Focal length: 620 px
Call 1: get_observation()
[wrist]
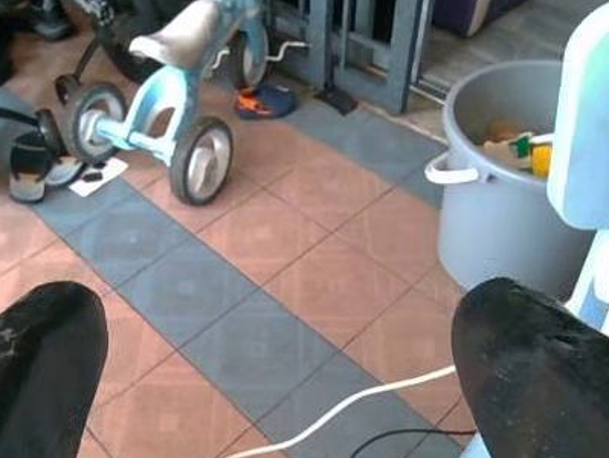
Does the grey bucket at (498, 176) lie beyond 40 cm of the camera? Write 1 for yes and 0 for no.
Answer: 1
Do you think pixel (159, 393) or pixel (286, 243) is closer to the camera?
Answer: I'd say pixel (159, 393).
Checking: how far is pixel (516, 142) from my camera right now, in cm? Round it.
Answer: It's about 108 cm away.
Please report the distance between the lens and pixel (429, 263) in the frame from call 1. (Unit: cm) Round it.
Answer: Roughly 114 cm from the viewpoint.
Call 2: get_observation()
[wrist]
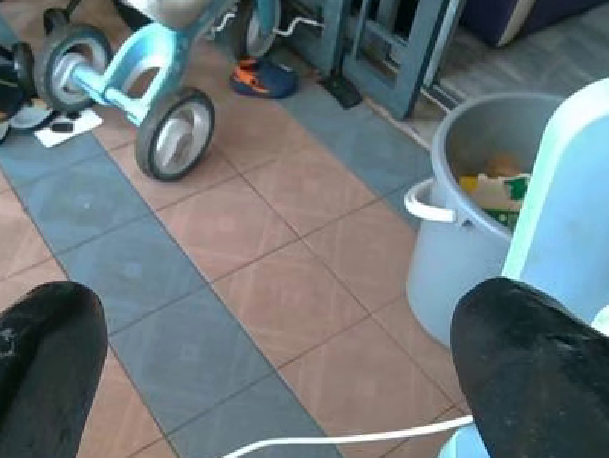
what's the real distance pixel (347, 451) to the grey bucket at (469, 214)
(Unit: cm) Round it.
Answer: Just about 37 cm.
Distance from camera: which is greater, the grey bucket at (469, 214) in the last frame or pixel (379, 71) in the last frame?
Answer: My answer is pixel (379, 71) in the last frame.
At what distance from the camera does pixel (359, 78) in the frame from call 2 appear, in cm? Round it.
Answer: Roughly 135 cm from the viewpoint.
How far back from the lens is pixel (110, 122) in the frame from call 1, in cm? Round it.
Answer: About 128 cm.
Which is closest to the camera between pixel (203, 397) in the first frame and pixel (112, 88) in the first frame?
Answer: Should be pixel (203, 397) in the first frame.
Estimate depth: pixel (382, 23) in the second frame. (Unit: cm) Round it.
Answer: That's 129 cm.
